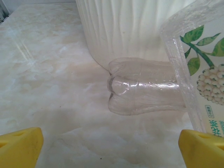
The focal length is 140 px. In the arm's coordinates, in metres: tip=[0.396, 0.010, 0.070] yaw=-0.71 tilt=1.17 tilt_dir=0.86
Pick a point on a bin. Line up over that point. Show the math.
Bin: pixel (122, 28)
Going straight down, the gripper lands at: (110, 157)
Offset right in the picture ≈ 0.011 m
Offset up in the picture ≈ 0.091 m
Picture right, in the arm's axes = (cos(yaw), sin(yaw)) = (cos(-0.71), sin(-0.71)) = (0.758, -0.652)
Picture up, in the arm's axes = (-sin(yaw), cos(yaw)) = (0.652, 0.758)
Move = offset right × picture right + offset up × picture up = 0.011 × (0.758, -0.652) + 0.091 × (0.652, 0.758) = (0.068, 0.062) m
New position = tip + move = (0.396, 0.010) + (0.068, 0.062) = (0.464, 0.072) m
Length of the move = √(0.068² + 0.062²) = 0.092 m
Lined up before the move (within 0.02 m)? 0.092 ≥ 0.02, so no
